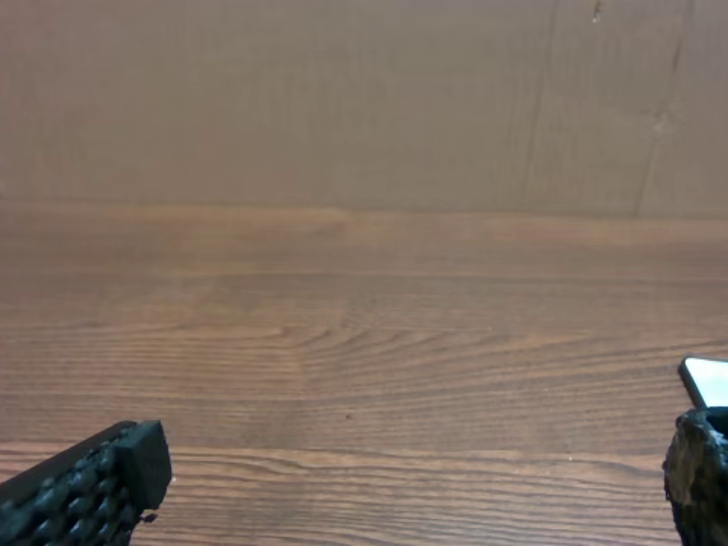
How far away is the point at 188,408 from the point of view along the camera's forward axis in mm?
337

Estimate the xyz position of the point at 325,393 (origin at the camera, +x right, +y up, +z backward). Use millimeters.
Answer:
(-26, -84, -346)

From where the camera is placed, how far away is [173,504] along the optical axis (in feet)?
0.904

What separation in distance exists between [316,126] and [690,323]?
0.438 meters

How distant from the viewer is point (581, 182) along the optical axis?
23.24 inches

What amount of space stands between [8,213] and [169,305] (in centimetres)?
33.3

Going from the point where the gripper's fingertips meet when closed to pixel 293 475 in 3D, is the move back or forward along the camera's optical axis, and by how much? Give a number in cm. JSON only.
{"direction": "forward", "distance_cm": 19.4}

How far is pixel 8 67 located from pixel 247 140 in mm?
274

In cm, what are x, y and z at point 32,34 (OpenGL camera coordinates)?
(-36.1, 26.1, -56.0)

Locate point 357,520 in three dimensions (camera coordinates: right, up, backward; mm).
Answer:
(-3, -133, -263)

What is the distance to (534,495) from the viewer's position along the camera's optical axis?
0.272 m

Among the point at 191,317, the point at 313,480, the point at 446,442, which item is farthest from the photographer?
the point at 191,317

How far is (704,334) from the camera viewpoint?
39.3 centimetres

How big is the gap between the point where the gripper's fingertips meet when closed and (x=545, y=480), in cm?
22.8

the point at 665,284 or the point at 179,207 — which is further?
the point at 179,207

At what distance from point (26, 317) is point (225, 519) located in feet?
0.931

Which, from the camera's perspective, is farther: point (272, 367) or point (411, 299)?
point (411, 299)

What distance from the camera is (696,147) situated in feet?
1.836

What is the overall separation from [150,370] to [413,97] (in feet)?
1.291

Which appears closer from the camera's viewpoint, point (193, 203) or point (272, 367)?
point (272, 367)

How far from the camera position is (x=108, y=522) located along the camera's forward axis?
0.083m

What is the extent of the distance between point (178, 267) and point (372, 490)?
31.8 centimetres

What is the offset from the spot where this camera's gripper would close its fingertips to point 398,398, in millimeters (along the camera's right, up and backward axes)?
(19, -53, -245)

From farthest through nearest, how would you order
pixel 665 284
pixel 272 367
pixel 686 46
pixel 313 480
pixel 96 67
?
pixel 96 67 → pixel 686 46 → pixel 665 284 → pixel 272 367 → pixel 313 480

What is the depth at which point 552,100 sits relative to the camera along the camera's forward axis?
54.9cm

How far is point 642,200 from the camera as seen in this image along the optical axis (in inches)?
23.45

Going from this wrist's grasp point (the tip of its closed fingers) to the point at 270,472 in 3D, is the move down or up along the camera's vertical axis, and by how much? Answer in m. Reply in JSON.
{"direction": "down", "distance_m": 0.083}
